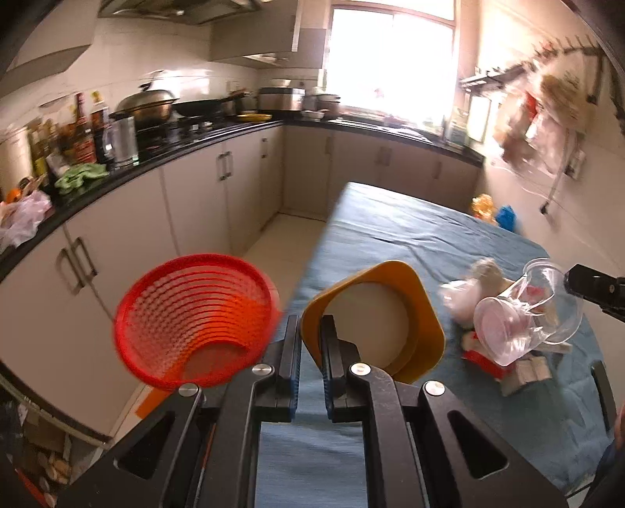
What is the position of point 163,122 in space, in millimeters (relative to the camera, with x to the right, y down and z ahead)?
(-637, -595, 764)

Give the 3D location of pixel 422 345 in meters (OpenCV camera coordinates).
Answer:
(0.057, 0.044, 0.109)

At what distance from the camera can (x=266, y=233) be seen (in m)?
1.701

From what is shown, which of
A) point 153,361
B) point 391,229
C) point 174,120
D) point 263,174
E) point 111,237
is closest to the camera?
point 153,361

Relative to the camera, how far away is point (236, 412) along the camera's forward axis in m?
0.053

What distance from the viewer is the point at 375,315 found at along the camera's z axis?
11.6 cm

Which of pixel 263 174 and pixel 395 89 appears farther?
pixel 395 89

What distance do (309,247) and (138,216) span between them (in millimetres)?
1148

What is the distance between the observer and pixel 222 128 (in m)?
1.004

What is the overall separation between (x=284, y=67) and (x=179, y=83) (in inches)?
42.82

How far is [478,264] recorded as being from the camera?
26.2cm

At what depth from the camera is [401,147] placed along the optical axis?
55.29 inches

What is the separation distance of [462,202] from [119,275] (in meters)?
1.954

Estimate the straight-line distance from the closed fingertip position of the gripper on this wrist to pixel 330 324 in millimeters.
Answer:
32

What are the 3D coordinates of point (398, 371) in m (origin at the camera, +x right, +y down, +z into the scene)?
(0.047, 0.059, 0.112)

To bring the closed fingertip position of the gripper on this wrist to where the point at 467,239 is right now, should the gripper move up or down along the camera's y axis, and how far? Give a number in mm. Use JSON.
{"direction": "up", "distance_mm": 81}

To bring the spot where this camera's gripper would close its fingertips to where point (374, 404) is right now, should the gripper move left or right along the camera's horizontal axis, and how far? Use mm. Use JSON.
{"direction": "right", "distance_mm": 19}

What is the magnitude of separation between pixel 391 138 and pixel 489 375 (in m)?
1.558

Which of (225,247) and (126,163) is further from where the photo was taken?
(225,247)

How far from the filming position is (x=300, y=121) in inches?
59.36

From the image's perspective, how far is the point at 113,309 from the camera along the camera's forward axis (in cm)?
56.2

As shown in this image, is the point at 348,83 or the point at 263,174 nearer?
the point at 263,174

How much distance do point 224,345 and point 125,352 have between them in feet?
0.726

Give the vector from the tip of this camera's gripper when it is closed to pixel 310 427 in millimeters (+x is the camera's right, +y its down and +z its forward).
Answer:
(-1, 105, 34)

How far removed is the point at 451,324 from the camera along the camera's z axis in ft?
0.878

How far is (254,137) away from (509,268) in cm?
129.6

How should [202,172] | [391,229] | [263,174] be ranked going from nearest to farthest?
[391,229] → [202,172] → [263,174]
